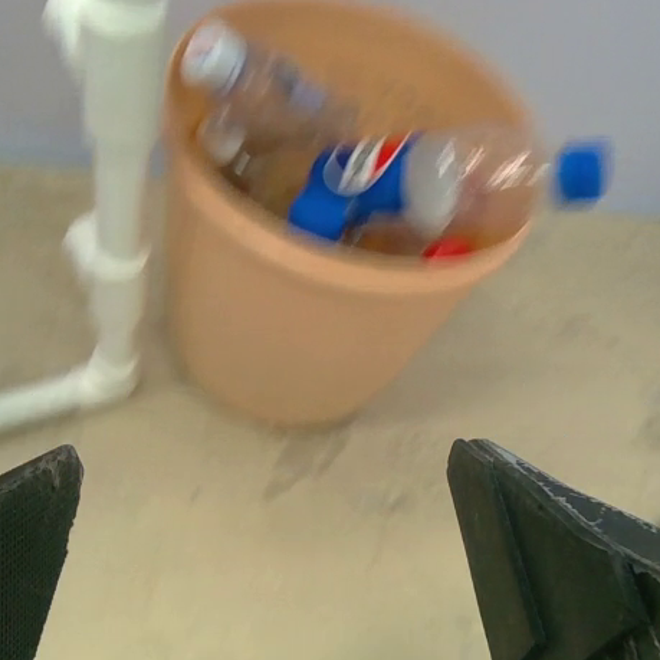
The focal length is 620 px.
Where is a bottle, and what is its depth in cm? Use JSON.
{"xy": [462, 179], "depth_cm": 35.0}
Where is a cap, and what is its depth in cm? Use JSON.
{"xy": [216, 51], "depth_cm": 34.3}
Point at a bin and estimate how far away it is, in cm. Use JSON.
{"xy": [305, 317], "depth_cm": 35.8}
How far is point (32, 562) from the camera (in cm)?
11.6
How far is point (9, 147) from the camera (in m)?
0.586
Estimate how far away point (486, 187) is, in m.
0.348
